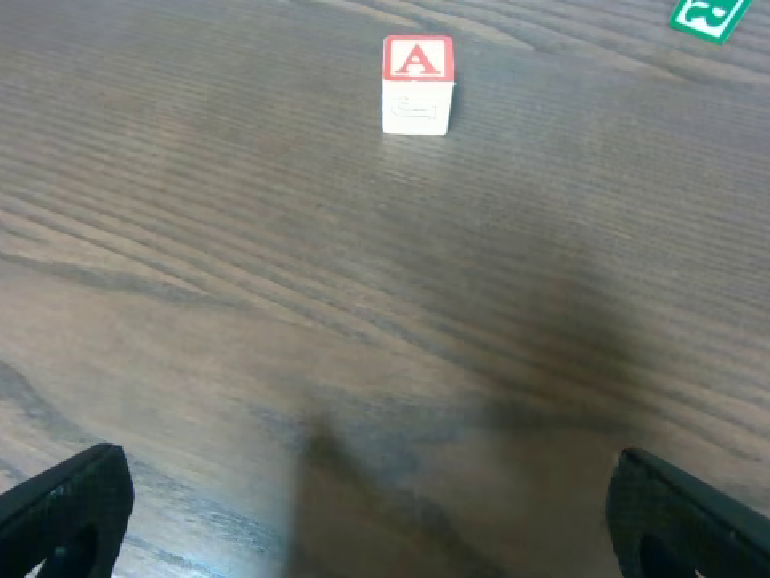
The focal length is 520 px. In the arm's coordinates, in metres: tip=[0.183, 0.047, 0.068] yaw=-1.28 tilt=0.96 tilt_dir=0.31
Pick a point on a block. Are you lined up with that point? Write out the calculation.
Block: at (416, 55)
Where the gripper would land if it went straight down: (365, 517)
Gap right in the image ≈ 0.021 m
Gap up in the image ≈ 0.178 m
Image right, in the arm's axes = (cos(yaw), sin(yaw)) = (cos(-1.28), sin(-1.28)) = (0.287, -0.958)
Image up, in the arm's axes = (-sin(yaw), cos(yaw)) = (0.958, 0.287)
Move = gap right × image right + gap up × image up = 0.021 × (0.287, -0.958) + 0.178 × (0.958, 0.287) = (0.177, 0.031) m
Goal = tip + move = (0.183, 0.047) + (0.177, 0.031) = (0.360, 0.078) m
Length of the move = √(0.177² + 0.031²) = 0.180 m
Lined up (within 0.02 m)? 0.180 ≥ 0.02, so no
